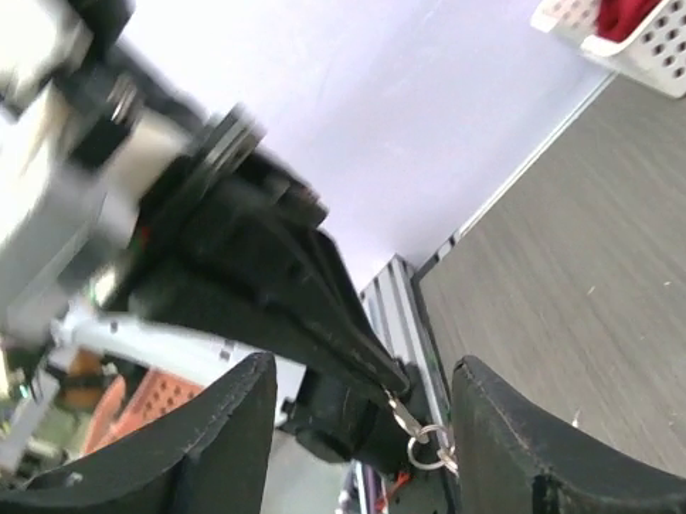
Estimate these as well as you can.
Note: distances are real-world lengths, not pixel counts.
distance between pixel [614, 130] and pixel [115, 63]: 0.50 m
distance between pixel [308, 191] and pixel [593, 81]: 0.53 m
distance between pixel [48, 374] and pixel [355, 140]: 0.50 m
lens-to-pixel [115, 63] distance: 0.23 m
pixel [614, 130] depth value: 0.59 m
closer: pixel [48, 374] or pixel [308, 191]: pixel [308, 191]
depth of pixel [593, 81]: 0.67 m
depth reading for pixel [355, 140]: 0.75 m
